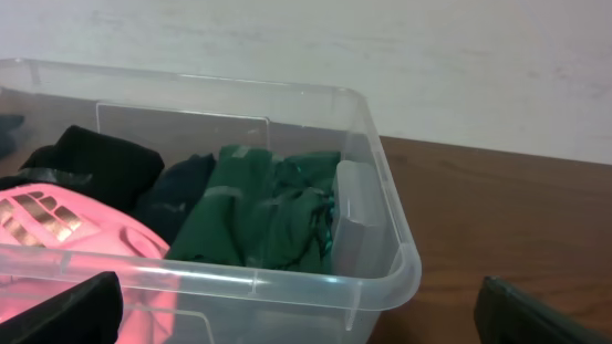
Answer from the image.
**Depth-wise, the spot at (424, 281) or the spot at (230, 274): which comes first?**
the spot at (230, 274)

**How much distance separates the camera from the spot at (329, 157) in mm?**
around 356 mm

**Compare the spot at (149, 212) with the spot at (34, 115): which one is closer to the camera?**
the spot at (149, 212)

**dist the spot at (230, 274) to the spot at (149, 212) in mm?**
around 217 mm

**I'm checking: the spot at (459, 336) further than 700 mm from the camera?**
no

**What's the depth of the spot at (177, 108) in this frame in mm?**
around 377 mm

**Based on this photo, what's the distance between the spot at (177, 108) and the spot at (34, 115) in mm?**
around 157 mm

